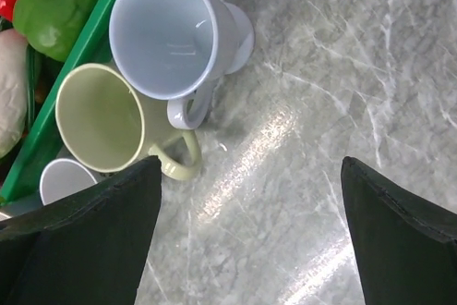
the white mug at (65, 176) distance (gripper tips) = 0.25 m
